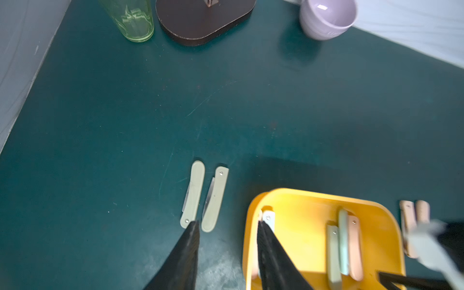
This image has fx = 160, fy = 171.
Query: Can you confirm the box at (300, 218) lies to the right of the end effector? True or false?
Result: True.
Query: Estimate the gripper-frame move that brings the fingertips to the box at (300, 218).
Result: Right 126 millimeters / down 157 millimeters / forward 137 millimeters.
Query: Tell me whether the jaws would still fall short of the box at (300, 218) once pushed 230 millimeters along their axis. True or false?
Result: False.
